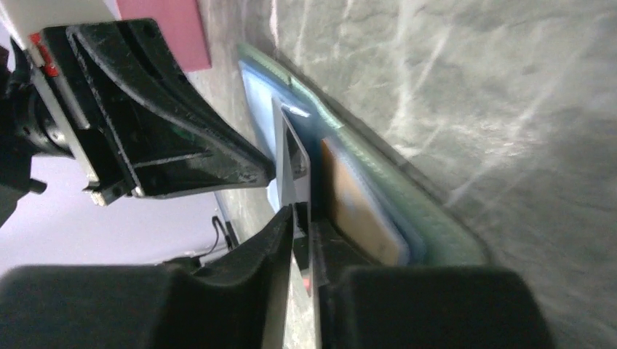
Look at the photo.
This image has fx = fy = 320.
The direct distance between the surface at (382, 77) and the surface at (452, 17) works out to 2.6 cm.
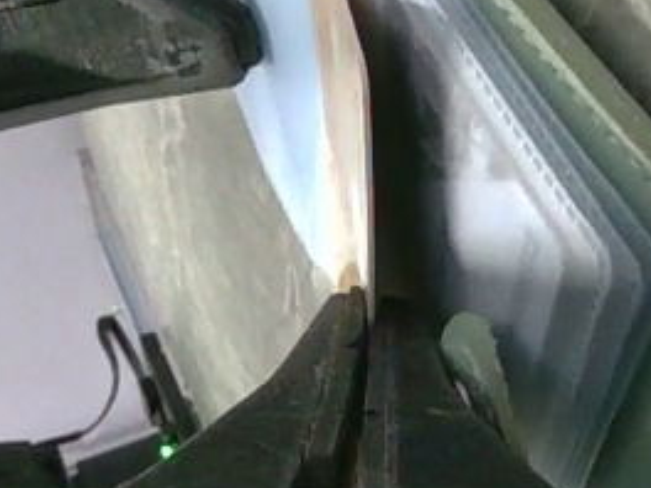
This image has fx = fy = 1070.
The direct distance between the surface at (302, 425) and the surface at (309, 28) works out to 8.9 cm.
